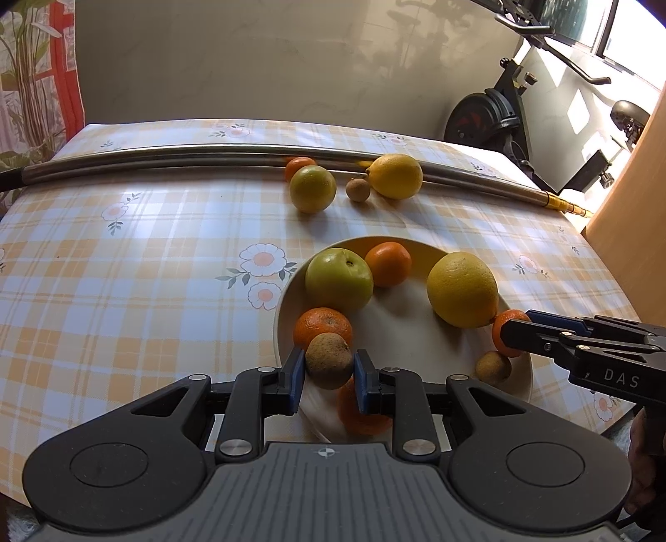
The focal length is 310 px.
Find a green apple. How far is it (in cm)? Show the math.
Location: (339, 279)
Edges: (305, 272), (373, 287)
Span in pixels = √((373 - 305)² + (287 - 272)²) = 70 px
Actual span ≈ 4.9 cm
Distance from the camera = focal length × actual span / span in pixels = 310 × 4.9 / 70 = 21.7 cm
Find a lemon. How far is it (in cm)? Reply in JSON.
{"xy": [396, 175], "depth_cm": 33.5}
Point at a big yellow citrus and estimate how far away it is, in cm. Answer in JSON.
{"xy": [463, 290], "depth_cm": 21.7}
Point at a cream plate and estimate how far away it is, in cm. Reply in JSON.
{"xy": [400, 333], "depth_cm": 23.6}
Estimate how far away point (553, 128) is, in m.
0.994
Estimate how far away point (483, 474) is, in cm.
4.9
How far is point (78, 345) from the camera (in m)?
0.178
